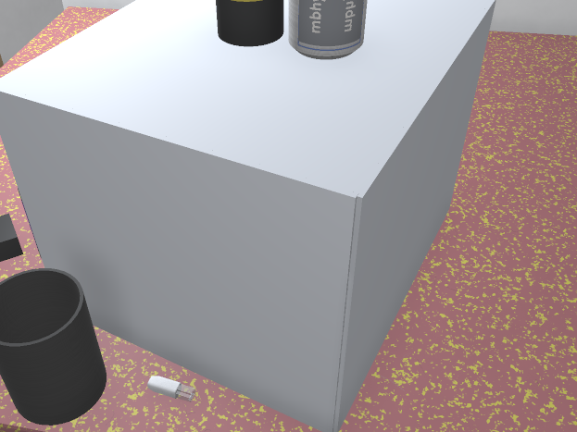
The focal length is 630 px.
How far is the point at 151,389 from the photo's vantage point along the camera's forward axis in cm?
58.9

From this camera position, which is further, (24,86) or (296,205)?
(24,86)

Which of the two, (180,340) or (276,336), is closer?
(276,336)

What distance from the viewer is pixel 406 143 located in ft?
1.498

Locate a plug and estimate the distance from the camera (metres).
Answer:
(170,388), 0.582 metres

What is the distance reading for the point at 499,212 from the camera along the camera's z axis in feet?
2.630

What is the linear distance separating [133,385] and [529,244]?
475 mm

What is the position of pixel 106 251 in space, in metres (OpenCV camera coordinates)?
(-0.163, 0.031, 0.555)

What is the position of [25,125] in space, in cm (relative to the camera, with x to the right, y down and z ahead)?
(-21.3, -7.4, 50.1)

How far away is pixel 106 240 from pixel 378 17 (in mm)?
325

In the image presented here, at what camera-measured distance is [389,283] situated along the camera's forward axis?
1.872 ft

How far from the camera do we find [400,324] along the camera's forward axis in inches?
26.01

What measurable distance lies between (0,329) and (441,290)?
449 millimetres

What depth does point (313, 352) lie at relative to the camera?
501 millimetres

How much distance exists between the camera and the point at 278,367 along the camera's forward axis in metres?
0.536

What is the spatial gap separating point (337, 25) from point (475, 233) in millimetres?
365

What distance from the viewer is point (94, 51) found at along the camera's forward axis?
0.545 m

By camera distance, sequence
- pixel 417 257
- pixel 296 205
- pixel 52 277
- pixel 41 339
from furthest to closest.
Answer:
pixel 417 257
pixel 52 277
pixel 41 339
pixel 296 205

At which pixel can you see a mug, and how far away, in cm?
(51, 363), 51.2 cm
